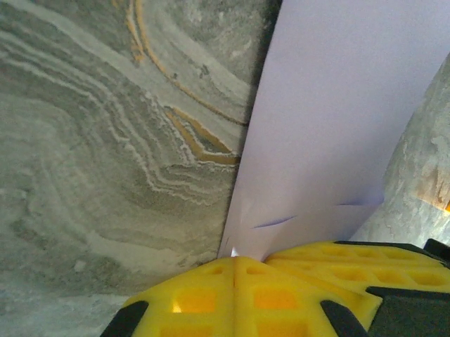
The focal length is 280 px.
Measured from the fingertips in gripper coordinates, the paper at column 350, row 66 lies 3.6 cm right, 6.4 cm up and 2.2 cm forward.
